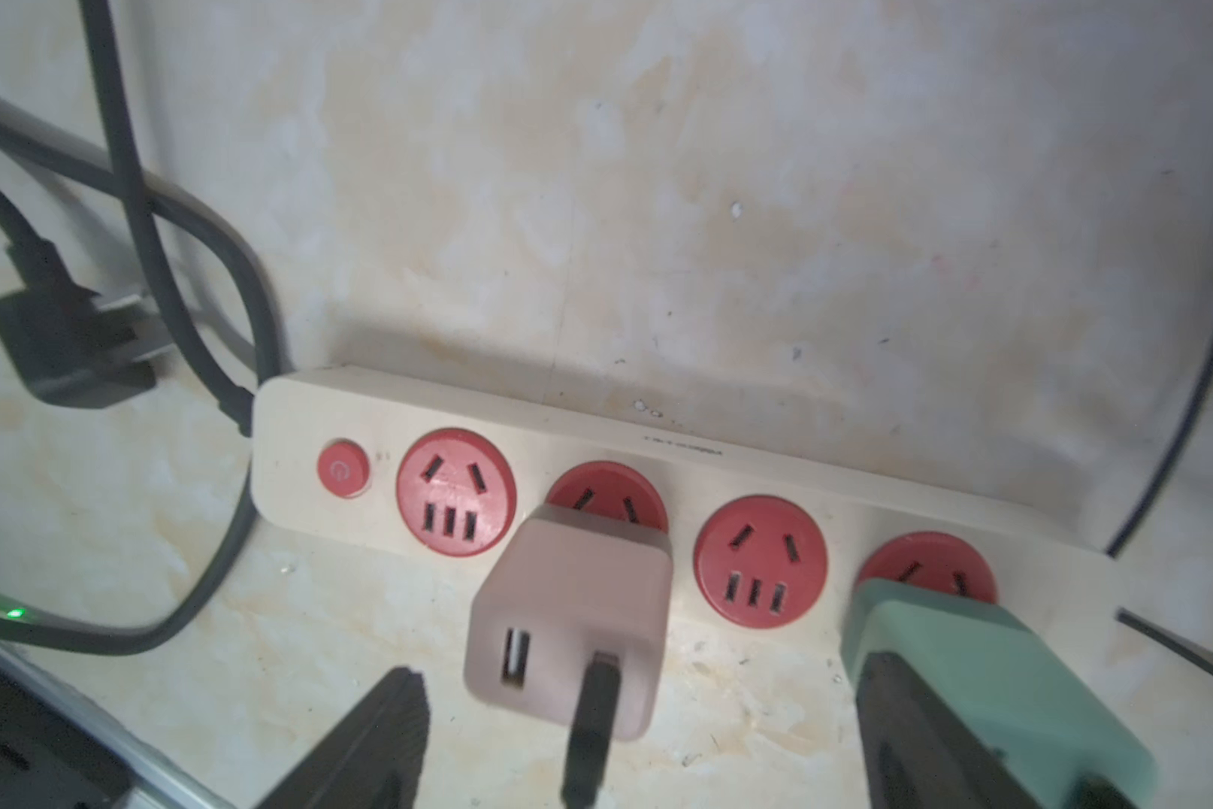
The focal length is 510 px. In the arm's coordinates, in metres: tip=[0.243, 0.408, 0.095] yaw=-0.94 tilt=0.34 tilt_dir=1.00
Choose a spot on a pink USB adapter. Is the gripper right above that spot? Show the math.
Pink USB adapter: pixel (570, 610)
Where the gripper would land: (625, 652)
Offset right in the picture: about -0.011 m
Offset up in the picture: about 0.005 m
Picture right, in the arm's axes = (cos(yaw), sin(yaw)) = (cos(-0.94), sin(-0.94)) = (0.590, -0.808)
Picture up, in the arm's axes = (-sin(yaw), cos(yaw)) = (0.808, 0.590)
Move = offset right * picture right + offset up * picture up = -0.011 * (0.590, -0.808) + 0.005 * (0.808, 0.590) = (-0.002, 0.012) m
Goal = tip + move = (0.243, 0.408) + (-0.002, 0.012) = (0.241, 0.420) m
Length of the move = sqrt((-0.002)^2 + 0.012^2) = 0.012 m
Lined up (within 0.02 m)? 0.012 < 0.02, so yes
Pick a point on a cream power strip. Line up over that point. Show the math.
Cream power strip: pixel (684, 445)
Where the gripper would land: (625, 652)
Offset right in the picture: about 0.010 m
Offset up in the picture: about 0.025 m
Picture right, in the arm's axes = (cos(yaw), sin(yaw)) = (cos(-0.94), sin(-0.94)) = (0.590, -0.808)
Picture up, in the arm's axes = (-sin(yaw), cos(yaw)) = (0.808, 0.590)
Move = offset right * picture right + offset up * picture up = 0.010 * (0.590, -0.808) + 0.025 * (0.808, 0.590) = (0.026, 0.007) m
Goal = tip + move = (0.243, 0.408) + (0.026, 0.007) = (0.269, 0.415) m
Length of the move = sqrt(0.026^2 + 0.007^2) = 0.027 m
Already lined up (within 0.02 m)? 0.027 >= 0.02, so no
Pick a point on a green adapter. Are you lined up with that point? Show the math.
Green adapter: pixel (988, 657)
Where the gripper would land: (625, 652)
Offset right in the picture: about 0.079 m
Offset up in the picture: about -0.008 m
Picture right, in the arm's axes = (cos(yaw), sin(yaw)) = (cos(-0.94), sin(-0.94)) = (0.590, -0.808)
Picture up, in the arm's axes = (-sin(yaw), cos(yaw)) = (0.808, 0.590)
Move = offset right * picture right + offset up * picture up = 0.079 * (0.590, -0.808) + (-0.008) * (0.808, 0.590) = (0.040, -0.069) m
Goal = tip + move = (0.243, 0.408) + (0.040, -0.069) = (0.283, 0.339) m
Length of the move = sqrt(0.040^2 + (-0.069)^2) = 0.080 m
Lined up (within 0.02 m)? 0.080 >= 0.02, so no
